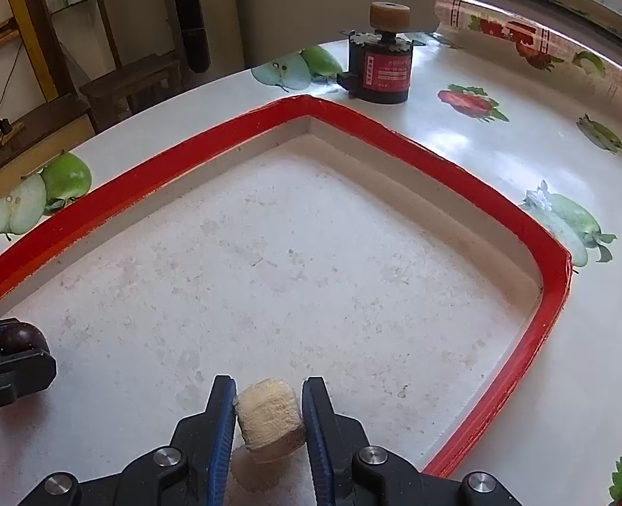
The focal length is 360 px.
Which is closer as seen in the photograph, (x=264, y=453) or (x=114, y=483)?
(x=114, y=483)

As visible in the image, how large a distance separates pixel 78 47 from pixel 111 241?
6.303 ft

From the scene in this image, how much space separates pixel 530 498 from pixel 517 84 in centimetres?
46.2

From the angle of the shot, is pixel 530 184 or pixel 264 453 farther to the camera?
pixel 530 184

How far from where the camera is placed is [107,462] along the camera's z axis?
0.110 m

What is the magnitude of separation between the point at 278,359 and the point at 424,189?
134 millimetres

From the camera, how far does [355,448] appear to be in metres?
0.078

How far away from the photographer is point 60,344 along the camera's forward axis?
14.4 cm

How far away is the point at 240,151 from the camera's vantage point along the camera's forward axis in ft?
0.764

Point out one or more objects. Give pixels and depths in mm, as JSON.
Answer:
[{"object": "red-rimmed tray", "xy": [547, 289], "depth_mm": 159}, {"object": "pale cork-like chunk", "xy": [270, 419], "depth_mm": 100}]

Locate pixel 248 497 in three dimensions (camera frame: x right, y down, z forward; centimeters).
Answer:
(-2.1, 8.7, 10.8)

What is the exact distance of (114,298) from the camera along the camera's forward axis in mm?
163

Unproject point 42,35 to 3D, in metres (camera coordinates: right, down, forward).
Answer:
(-1.238, -1.129, 1.173)

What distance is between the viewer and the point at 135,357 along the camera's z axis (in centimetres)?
14.3

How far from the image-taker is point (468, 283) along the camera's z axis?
173 mm

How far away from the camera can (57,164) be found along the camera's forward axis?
0.217 m

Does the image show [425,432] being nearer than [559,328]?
Yes

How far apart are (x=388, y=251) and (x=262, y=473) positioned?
0.121 m
